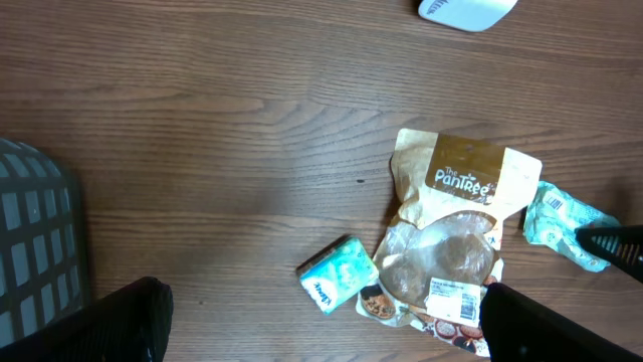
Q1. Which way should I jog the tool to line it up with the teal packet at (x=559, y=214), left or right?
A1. Right.

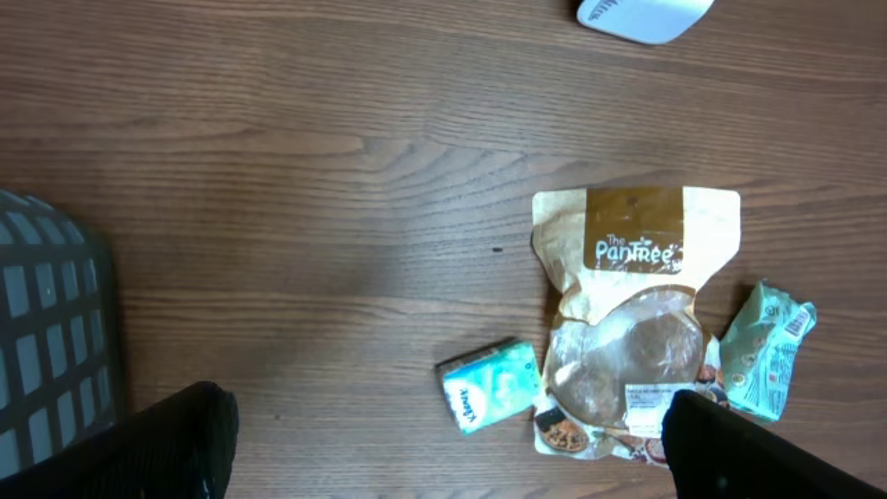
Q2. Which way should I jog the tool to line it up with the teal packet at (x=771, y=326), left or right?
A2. Right.

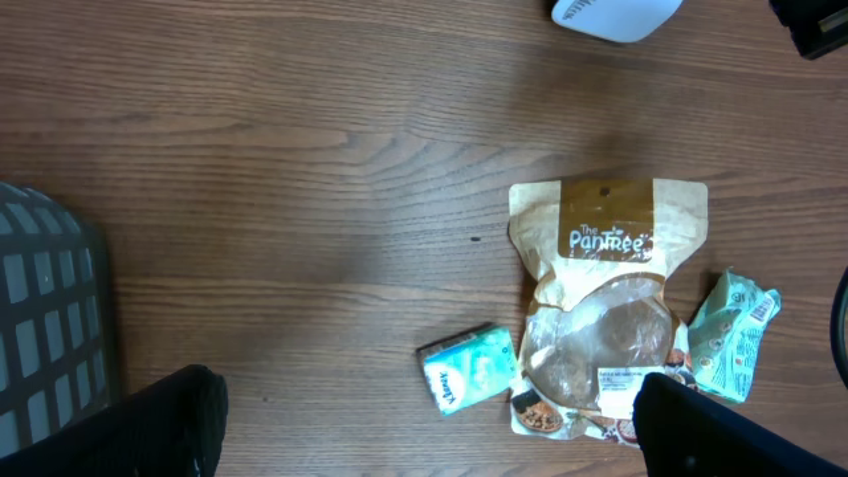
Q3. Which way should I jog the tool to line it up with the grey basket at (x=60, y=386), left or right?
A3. Left.

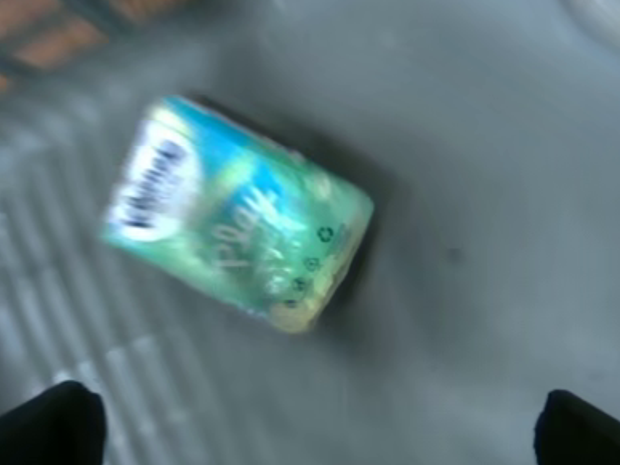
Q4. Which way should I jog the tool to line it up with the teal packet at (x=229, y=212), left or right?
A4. Left.

